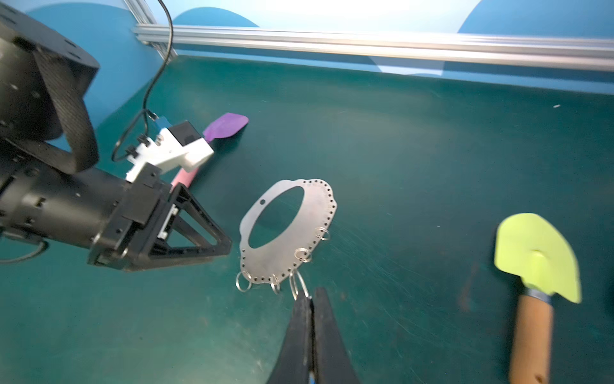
| depth gap the spot at pixel column 312, row 16 vs the spot at pixel column 460, row 280 | 20.7cm |
| the spot at pixel column 510, row 177 depth | 30.8cm |
| more distant of the spot at pixel column 273, row 198 / the spot at pixel column 420, row 265 | the spot at pixel column 273, row 198 |
| lens-to-spot at pixel column 443, row 295 distance | 24.6cm |
| point-to-point distance the spot at pixel column 460, row 280–the spot at pixel column 510, row 177 | 16.9cm |
| the spot at pixel column 123, row 364 camera range | 25.5cm |
| est. distance the spot at pixel column 443, row 295 to the spot at pixel column 420, row 265 | 3.5cm |
